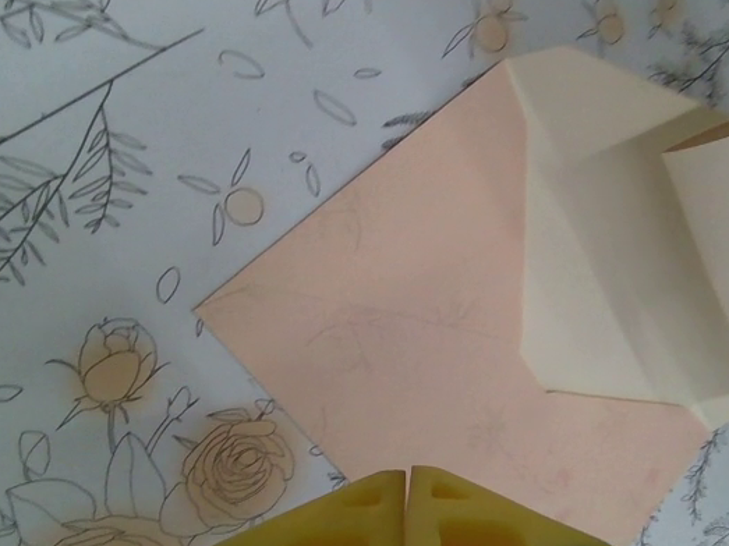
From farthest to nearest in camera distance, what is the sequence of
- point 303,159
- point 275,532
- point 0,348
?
point 303,159 → point 0,348 → point 275,532

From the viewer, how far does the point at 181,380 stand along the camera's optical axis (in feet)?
0.43

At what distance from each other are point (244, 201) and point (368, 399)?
6.1 centimetres

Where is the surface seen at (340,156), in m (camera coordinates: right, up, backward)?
(-0.006, 0.030, -0.144)

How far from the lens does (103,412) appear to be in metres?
0.12

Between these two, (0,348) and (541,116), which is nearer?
(0,348)

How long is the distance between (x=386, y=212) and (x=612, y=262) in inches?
3.31

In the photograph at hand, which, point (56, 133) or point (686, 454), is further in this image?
point (686, 454)

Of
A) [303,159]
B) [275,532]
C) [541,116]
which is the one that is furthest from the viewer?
[541,116]

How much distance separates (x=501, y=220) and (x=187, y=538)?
0.12m

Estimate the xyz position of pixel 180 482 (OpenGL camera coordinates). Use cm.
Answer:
(-4.4, -5.0, -13.0)

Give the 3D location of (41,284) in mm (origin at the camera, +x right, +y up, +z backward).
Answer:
(-69, -3, -119)

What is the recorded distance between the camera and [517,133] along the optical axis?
0.536ft

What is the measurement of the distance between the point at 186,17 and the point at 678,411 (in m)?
0.20

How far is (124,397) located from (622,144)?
167 millimetres

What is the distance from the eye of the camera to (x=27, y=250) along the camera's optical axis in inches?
4.67

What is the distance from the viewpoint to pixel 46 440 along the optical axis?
12.0cm

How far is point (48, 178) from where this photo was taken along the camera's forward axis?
0.12 m

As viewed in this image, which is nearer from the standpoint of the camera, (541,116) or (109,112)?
(109,112)

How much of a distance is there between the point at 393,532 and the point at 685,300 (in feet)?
0.56

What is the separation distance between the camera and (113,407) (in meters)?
0.12

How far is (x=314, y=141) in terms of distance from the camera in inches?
5.56

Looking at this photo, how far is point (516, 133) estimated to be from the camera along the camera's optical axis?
0.535ft
